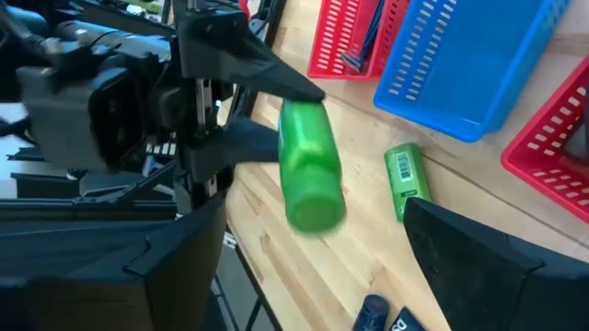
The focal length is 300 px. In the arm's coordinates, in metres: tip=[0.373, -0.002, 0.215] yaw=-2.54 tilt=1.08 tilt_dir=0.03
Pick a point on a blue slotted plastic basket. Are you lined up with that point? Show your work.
Blue slotted plastic basket: pixel (471, 42)
Going straight down, the gripper lands at: (550, 210)
Gap right in the picture ≈ -0.043 m
Gap up in the picture ≈ 0.157 m
Picture right, in the arm's axes = (cos(yaw), sin(yaw)) = (cos(-2.54), sin(-2.54)) = (-0.824, -0.566)
Picture up, in the arm's axes = (-sin(yaw), cos(yaw)) = (0.566, -0.824)
Move = gap right × picture right + gap up × picture up = -0.043 × (-0.824, -0.566) + 0.157 × (0.566, -0.824) = (0.124, -0.105) m
New position = tip + move = (0.373, -0.002) + (0.124, -0.105) = (0.497, -0.107) m
Length of the move = √(0.124² + (-0.105)²) = 0.162 m
Lined up (within 0.02 m)? 0.162 ≥ 0.02, so no
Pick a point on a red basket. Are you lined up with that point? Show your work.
Red basket: pixel (346, 15)
Going straight down, the gripper lands at: (550, 210)
Gap right in the picture ≈ -0.182 m
Gap up in the picture ≈ 0.255 m
Picture right, in the arm's axes = (cos(yaw), sin(yaw)) = (cos(-2.54), sin(-2.54)) = (-0.824, -0.566)
Picture up, in the arm's axes = (-sin(yaw), cos(yaw)) = (0.566, -0.824)
Move = gap right × picture right + gap up × picture up = -0.182 × (-0.824, -0.566) + 0.255 × (0.566, -0.824) = (0.294, -0.107) m
New position = tip + move = (0.373, -0.002) + (0.294, -0.107) = (0.667, -0.109) m
Length of the move = √(0.294² + (-0.107)²) = 0.313 m
Lined up (within 0.02 m)? 0.313 ≥ 0.02, so no
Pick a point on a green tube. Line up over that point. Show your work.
Green tube: pixel (307, 150)
Going straight down, the gripper lands at: (550, 210)
Gap right in the picture ≈ -0.023 m
Gap up in the picture ≈ 0.029 m
Picture right, in the arm's axes = (cos(yaw), sin(yaw)) = (cos(-2.54), sin(-2.54)) = (-0.824, -0.566)
Picture up, in the arm's axes = (-sin(yaw), cos(yaw)) = (0.566, -0.824)
Move = gap right × picture right + gap up × picture up = -0.023 × (-0.824, -0.566) + 0.029 × (0.566, -0.824) = (0.035, -0.011) m
New position = tip + move = (0.373, -0.002) + (0.035, -0.011) = (0.408, -0.013) m
Length of the move = √(0.035² + (-0.011)²) = 0.037 m
Already lined up (within 0.02 m)? 0.037 ≥ 0.02, so no
